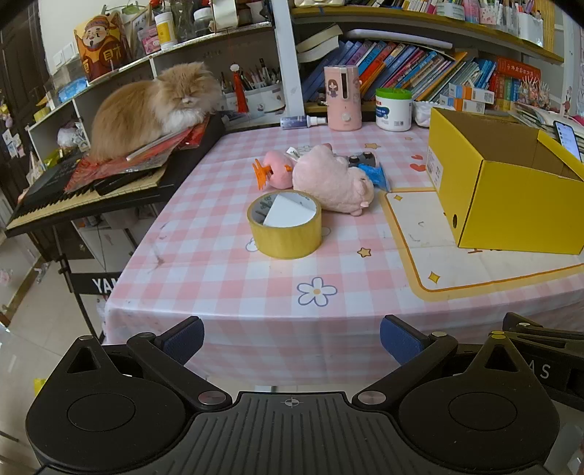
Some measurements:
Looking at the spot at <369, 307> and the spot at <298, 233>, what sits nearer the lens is the spot at <369, 307>.
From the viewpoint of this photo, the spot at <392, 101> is 533 mm away.
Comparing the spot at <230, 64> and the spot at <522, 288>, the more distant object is the spot at <230, 64>.
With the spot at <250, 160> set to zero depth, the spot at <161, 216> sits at -107 mm.
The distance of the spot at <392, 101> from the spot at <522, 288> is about 495 mm.
